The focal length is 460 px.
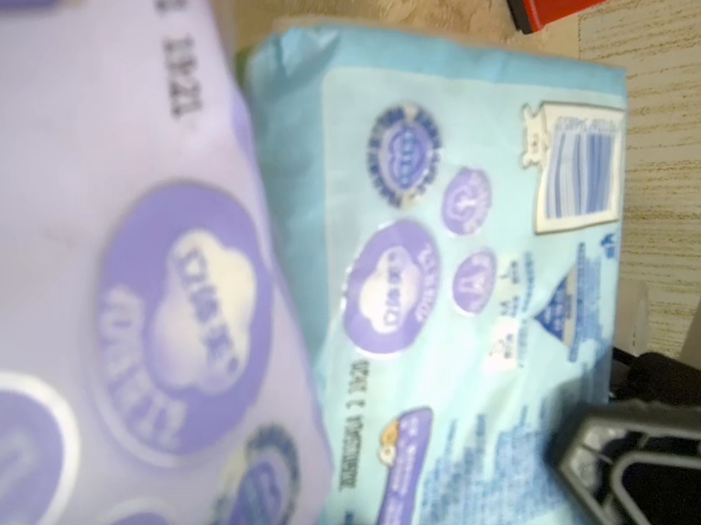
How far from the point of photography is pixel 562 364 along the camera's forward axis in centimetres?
10.7

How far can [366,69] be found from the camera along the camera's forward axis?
71 mm

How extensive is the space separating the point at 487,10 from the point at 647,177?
280 millimetres

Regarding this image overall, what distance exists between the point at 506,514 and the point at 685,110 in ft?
1.319

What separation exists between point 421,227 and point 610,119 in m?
0.058

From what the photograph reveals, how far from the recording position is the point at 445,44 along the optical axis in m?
0.080

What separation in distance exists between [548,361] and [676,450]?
37 millimetres

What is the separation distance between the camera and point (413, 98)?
0.077 m

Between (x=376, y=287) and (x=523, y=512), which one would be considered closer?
(x=376, y=287)

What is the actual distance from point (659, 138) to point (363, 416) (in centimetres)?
42.7

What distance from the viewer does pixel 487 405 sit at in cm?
9.6

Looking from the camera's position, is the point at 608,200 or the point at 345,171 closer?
the point at 345,171

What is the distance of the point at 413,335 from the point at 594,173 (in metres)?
0.056

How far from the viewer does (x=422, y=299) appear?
0.276 ft

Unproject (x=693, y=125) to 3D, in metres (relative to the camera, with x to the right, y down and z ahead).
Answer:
(0.260, -0.099, 0.401)

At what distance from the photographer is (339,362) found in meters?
0.077

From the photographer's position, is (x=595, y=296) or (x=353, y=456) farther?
(x=595, y=296)

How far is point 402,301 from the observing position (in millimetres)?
82

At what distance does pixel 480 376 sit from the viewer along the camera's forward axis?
9.4 centimetres

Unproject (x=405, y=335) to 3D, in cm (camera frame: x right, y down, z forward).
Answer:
(0.9, 1.2, 8.4)

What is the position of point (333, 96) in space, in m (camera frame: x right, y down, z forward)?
(-0.003, -0.023, 0.068)
